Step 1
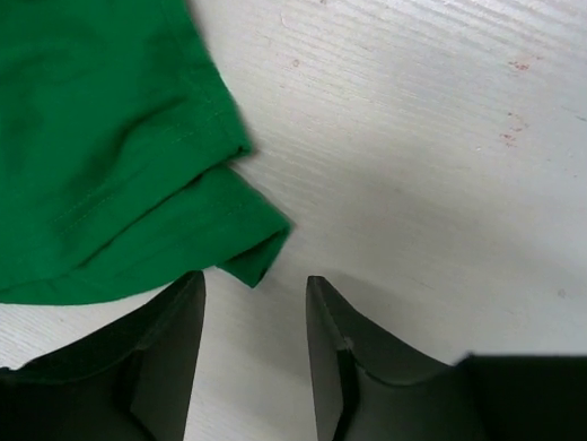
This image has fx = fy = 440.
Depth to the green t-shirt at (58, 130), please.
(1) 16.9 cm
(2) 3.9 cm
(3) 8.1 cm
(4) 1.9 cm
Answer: 1
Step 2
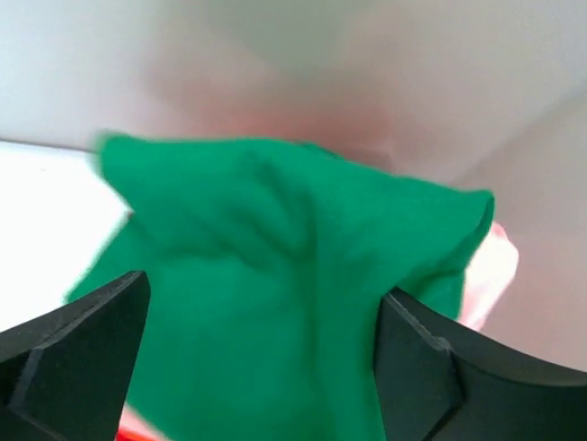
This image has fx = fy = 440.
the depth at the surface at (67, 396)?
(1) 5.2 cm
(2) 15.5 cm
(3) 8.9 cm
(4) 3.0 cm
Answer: 3
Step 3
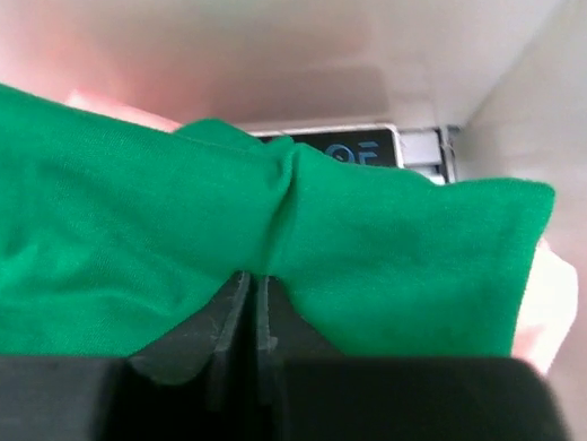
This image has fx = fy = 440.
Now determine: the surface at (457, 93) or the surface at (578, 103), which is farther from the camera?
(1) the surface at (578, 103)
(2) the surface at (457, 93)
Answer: 2
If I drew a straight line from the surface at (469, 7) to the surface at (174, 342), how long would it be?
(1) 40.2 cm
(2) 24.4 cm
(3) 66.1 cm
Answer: 2
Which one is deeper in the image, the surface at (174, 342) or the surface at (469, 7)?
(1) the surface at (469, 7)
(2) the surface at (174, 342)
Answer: 1
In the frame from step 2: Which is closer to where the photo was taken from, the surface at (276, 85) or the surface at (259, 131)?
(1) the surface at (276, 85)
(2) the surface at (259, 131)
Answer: 1
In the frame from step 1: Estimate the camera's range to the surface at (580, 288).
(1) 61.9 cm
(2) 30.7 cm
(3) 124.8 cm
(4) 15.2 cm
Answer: 4
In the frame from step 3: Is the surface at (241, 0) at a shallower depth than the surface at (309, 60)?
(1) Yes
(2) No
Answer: 1
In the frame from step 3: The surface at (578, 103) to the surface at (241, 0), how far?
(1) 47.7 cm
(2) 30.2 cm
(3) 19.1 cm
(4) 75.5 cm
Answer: 3
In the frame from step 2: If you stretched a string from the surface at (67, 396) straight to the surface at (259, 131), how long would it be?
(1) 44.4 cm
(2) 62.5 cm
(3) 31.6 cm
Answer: 3
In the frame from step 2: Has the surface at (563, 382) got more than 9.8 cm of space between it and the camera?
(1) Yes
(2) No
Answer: 2
